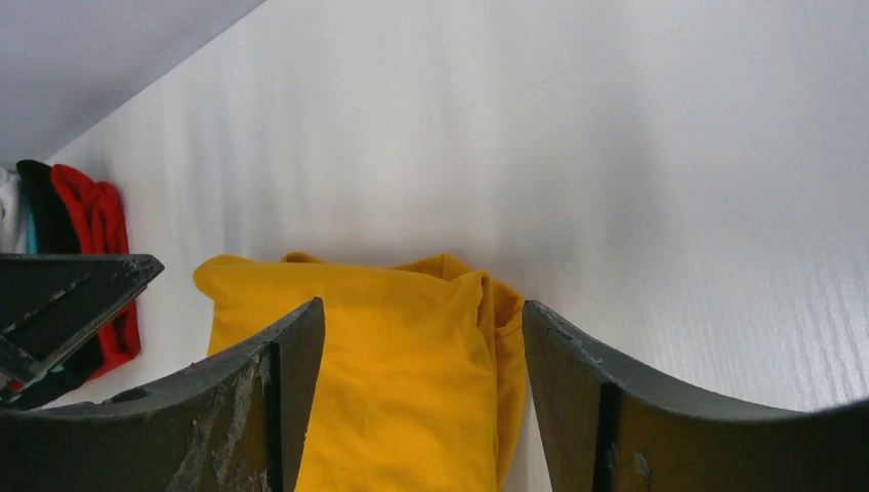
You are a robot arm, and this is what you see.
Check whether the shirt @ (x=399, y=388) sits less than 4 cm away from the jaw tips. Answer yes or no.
No

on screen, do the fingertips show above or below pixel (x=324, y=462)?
Above

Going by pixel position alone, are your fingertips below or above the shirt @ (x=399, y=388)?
Above

